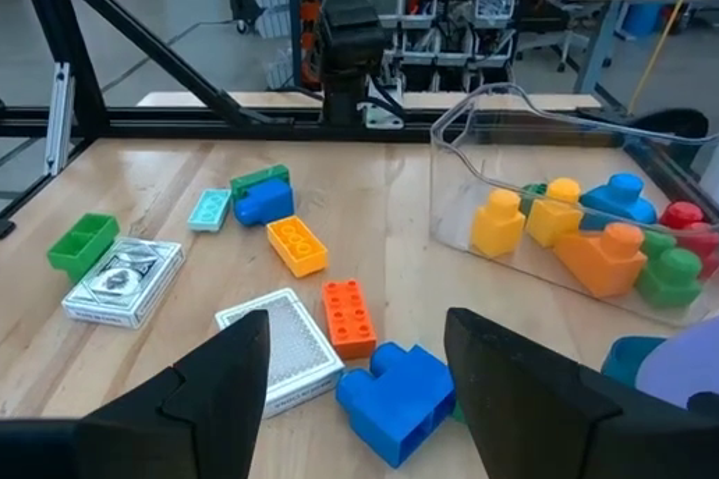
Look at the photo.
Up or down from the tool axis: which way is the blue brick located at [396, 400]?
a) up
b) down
b
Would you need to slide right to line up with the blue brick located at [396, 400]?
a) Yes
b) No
a
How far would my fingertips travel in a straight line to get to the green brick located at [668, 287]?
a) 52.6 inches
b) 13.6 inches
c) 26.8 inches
b
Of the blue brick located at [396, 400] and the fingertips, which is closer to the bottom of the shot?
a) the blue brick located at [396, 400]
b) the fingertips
a
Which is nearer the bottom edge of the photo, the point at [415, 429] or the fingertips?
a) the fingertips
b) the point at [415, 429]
b
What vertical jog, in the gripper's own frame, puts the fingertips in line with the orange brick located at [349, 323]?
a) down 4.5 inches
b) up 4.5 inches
a
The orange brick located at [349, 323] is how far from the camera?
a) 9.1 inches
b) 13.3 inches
b
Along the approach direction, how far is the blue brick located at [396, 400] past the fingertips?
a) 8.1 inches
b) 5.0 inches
b
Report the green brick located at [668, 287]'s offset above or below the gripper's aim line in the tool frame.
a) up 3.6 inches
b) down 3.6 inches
b
